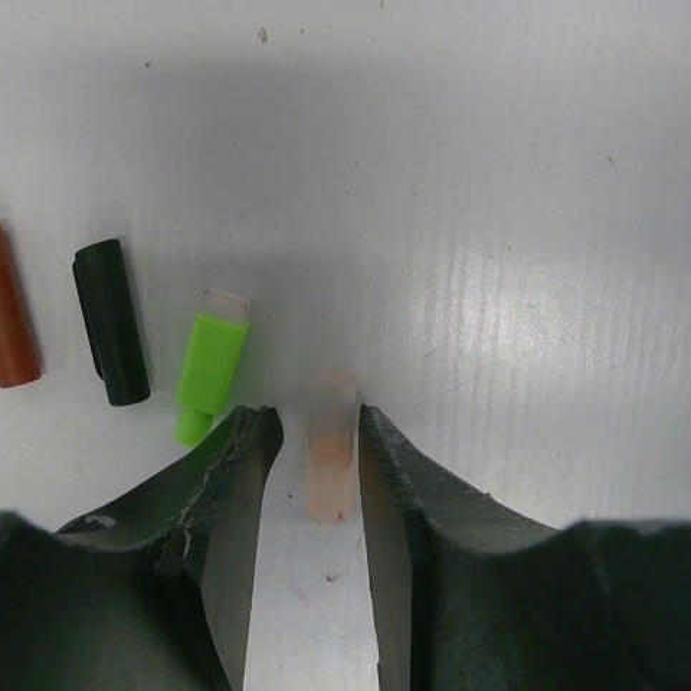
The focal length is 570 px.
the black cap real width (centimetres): 1.3
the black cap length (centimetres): 4.1
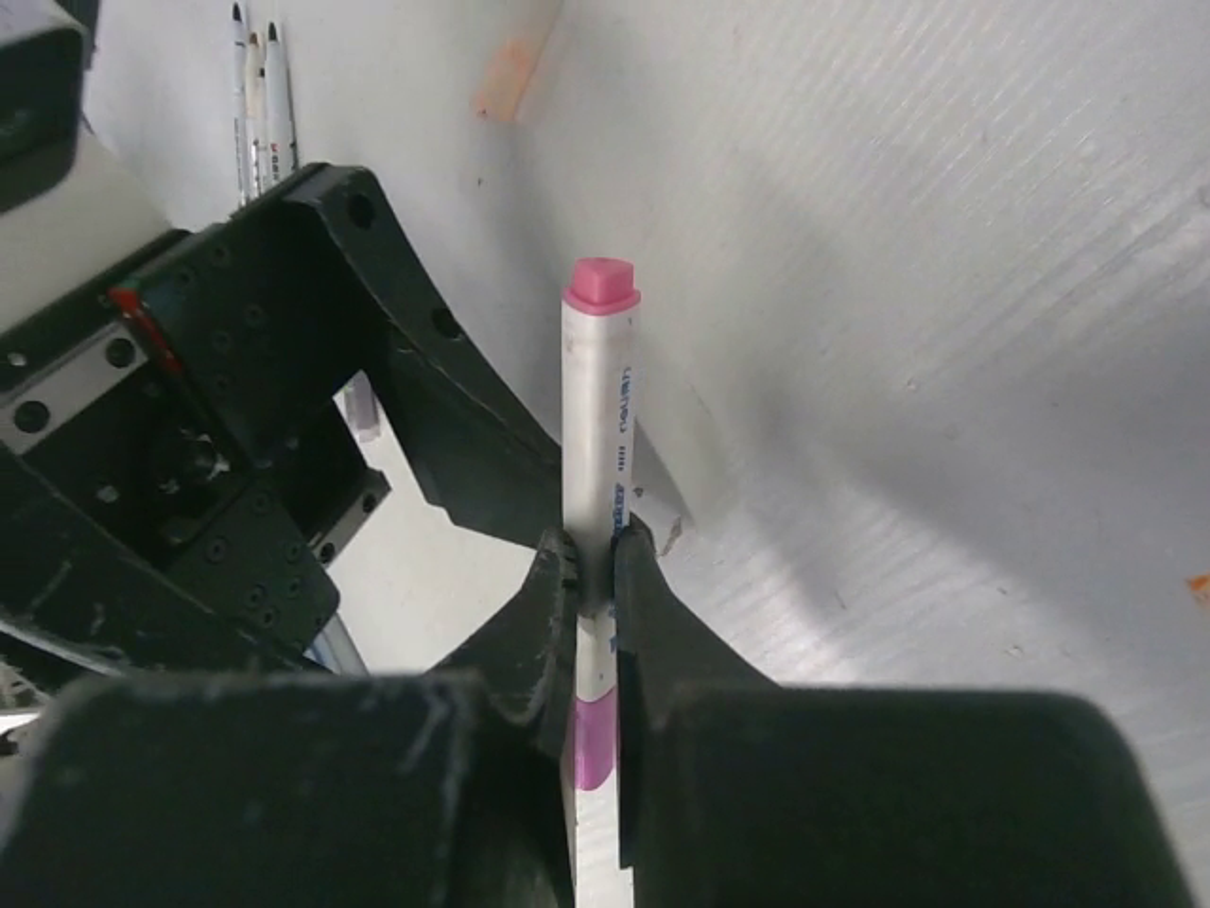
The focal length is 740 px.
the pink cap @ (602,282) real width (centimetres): 1.0
